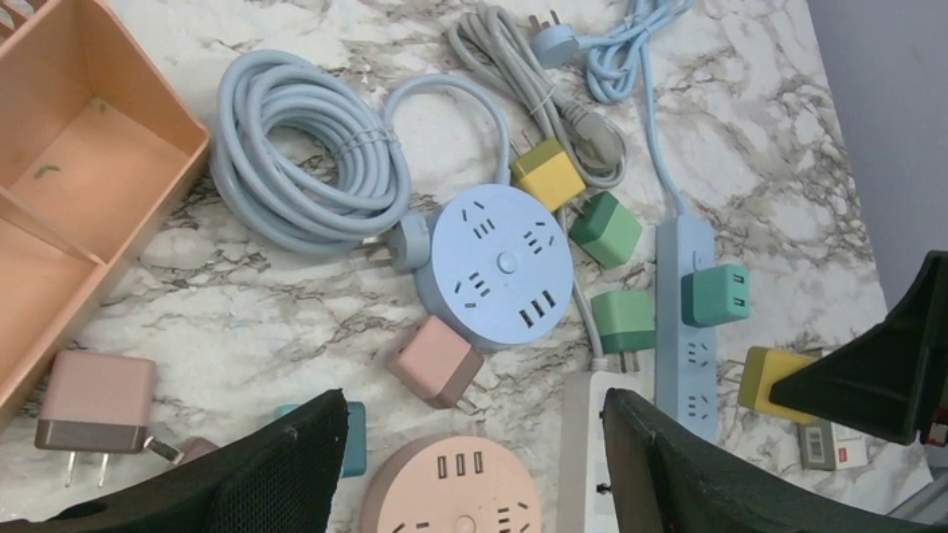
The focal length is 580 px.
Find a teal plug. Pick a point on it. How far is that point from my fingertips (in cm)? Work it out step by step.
Where the fingertips would meet: pixel (475, 402), depth ~ 14.9 cm
Teal plug: pixel (713, 287), depth ~ 43.6 cm
Ahead = object depth - fingertip depth = 43.6 - 14.9 = 28.7 cm
Right of the fingertips ~ 16.5 cm
Down from the fingertips ~ -5.0 cm
Total distance = sqrt(ahead**2 + right**2 + down**2) = sqrt(28.7**2 + 16.5**2 + (-5.0)**2) = 33.5 cm
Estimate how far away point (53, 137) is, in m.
0.285
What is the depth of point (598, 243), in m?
0.437
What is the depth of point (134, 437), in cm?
26.6
